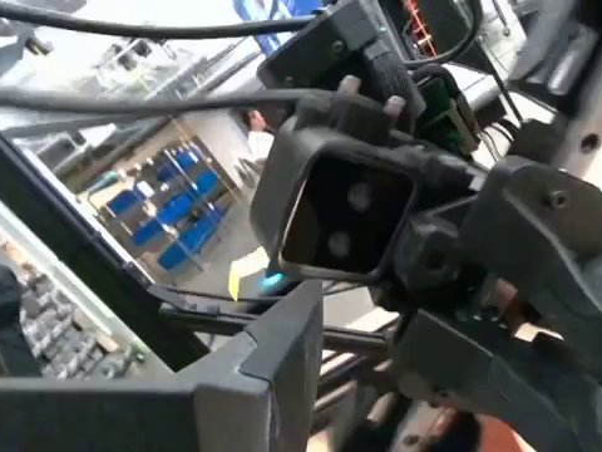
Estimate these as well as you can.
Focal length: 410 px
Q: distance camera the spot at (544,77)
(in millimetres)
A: 126
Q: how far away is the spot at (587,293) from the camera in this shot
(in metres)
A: 0.089
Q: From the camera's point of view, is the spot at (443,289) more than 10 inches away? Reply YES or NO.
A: NO
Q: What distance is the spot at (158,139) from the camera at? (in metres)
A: 3.872
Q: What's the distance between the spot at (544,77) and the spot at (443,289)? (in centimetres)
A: 7.8
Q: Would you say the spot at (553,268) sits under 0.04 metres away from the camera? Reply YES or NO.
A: NO
